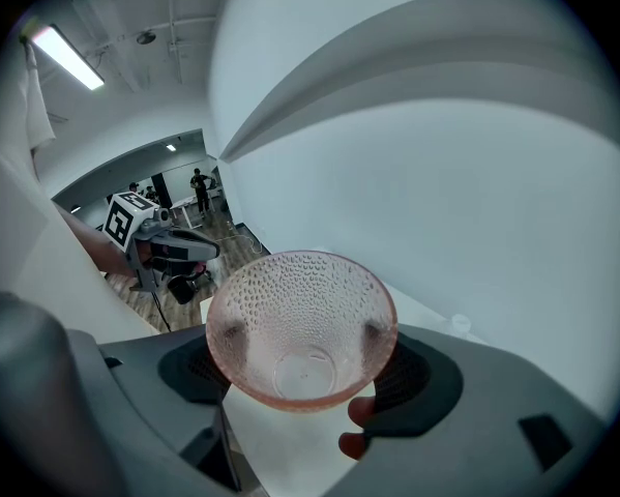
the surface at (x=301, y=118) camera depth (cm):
61.5
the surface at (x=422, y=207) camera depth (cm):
37.2
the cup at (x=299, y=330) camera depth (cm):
8.2
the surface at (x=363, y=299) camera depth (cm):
7.2
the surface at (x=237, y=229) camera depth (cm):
324.2
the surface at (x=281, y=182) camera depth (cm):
105.0
